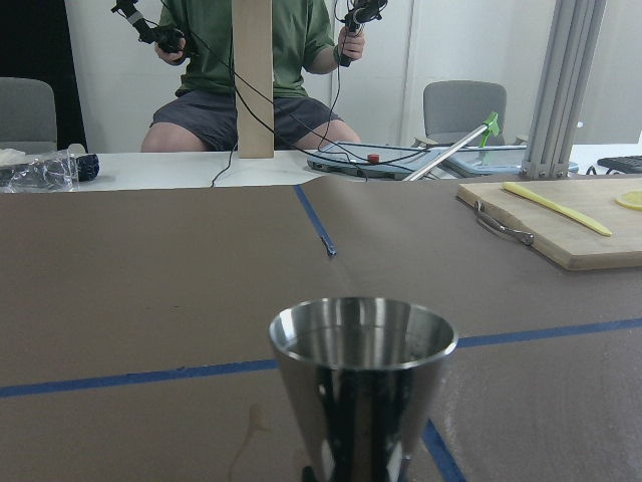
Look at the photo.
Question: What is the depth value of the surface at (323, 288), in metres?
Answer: The surface at (323, 288) sits about 0.399 m away.

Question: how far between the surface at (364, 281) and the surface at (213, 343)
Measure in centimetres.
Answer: Looks like 14.8 cm.

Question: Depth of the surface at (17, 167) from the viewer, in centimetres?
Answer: 86.3 cm from the camera.

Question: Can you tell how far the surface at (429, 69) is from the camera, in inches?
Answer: Its depth is about 104.7 in.

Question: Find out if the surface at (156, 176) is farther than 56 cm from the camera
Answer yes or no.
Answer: yes

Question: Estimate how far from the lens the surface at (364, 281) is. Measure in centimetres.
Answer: I'd say 41.3 cm.

